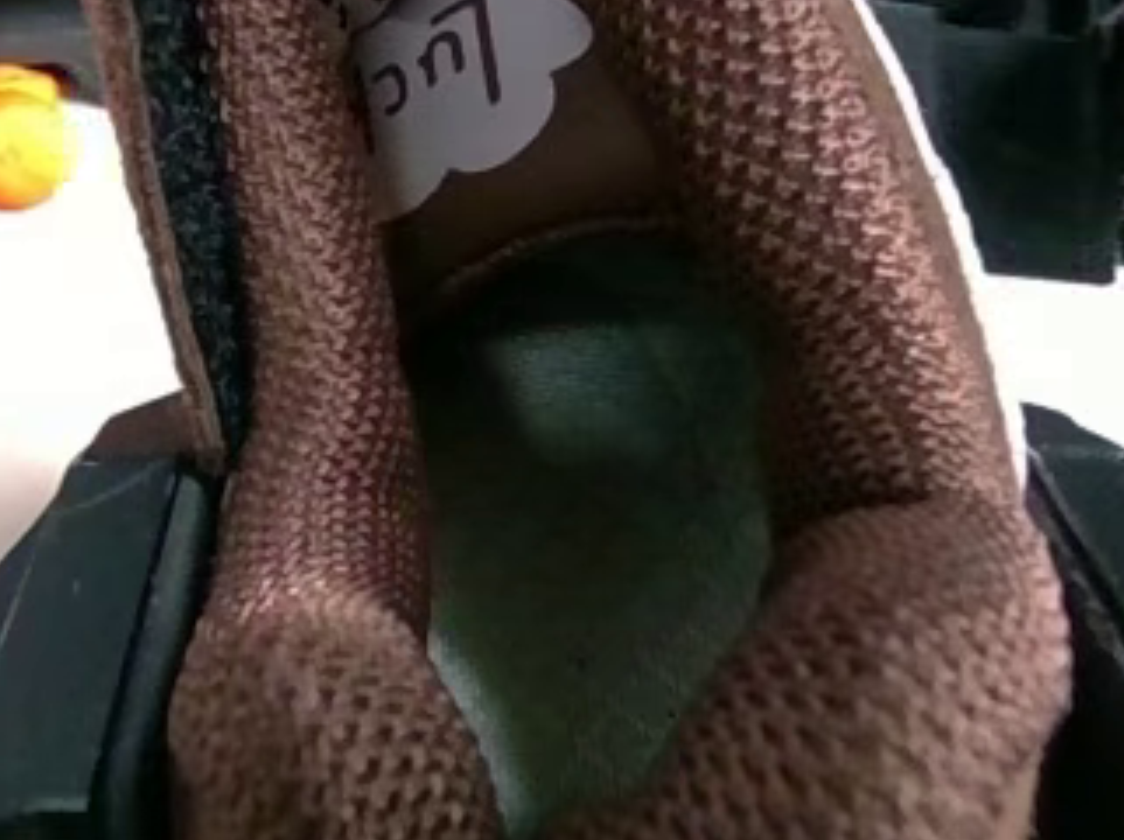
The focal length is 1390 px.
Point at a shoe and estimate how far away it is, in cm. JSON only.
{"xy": [621, 691], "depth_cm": 8.1}
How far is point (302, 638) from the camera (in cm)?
6.2
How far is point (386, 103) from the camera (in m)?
0.090
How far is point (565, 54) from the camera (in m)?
0.082
